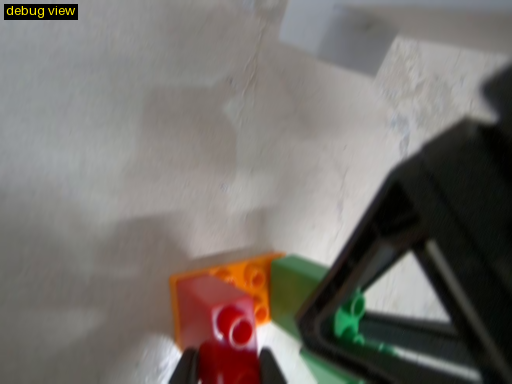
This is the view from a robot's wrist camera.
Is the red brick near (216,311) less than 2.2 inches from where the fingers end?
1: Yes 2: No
1
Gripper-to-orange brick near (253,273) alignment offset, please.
Right by 0.4 inches; up by 0.3 inches
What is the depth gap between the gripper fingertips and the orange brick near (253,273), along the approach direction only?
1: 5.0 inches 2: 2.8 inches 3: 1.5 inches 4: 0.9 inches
3
